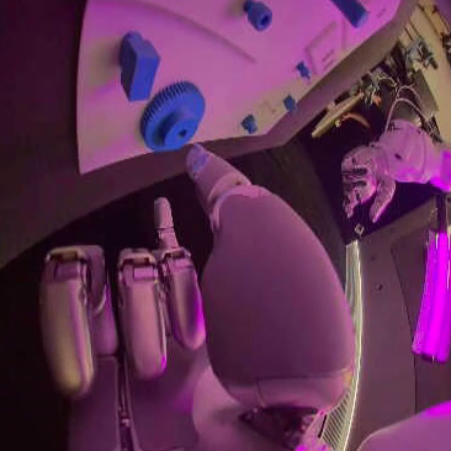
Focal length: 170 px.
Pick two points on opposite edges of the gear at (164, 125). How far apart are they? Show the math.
Real size ≈ 5.6 cm
Opposite edges: (146, 144), (199, 91)
Size in the image = √((199 − 146)² + (144 − 91)²) = 75 px
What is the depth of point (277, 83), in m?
0.18
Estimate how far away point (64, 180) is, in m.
0.11
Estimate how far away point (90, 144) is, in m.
0.10
